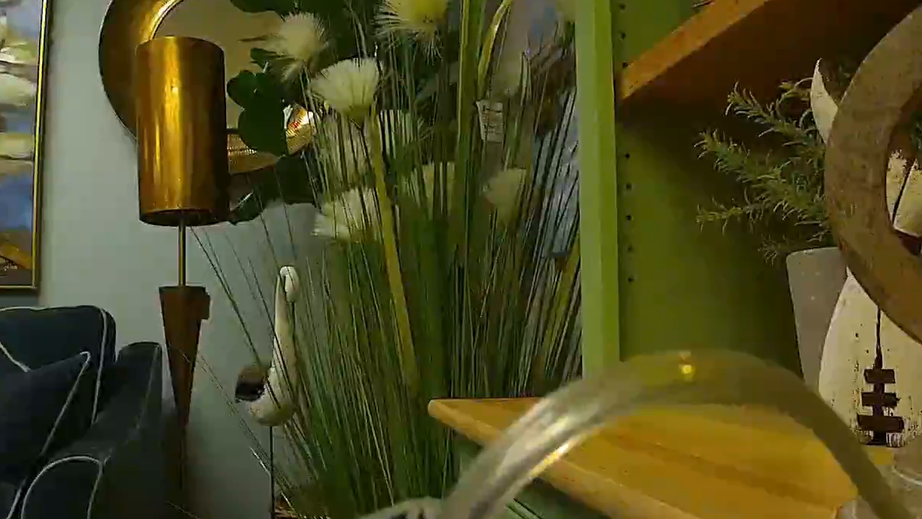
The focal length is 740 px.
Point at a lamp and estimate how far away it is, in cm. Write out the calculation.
Position in the image: (179, 72)
Edges: (178, 37), (189, 407)
Size in pixels = sqrt((189 - 178)^2 + (407 - 37)^2) = 370 px
Actual size ≈ 89.0 cm
Distance = focal length * actual size / size in pixels = 740 * 89.0 / 370 = 178.0 cm
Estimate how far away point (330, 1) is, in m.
1.74
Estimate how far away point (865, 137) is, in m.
0.20
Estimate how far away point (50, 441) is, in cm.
147.8
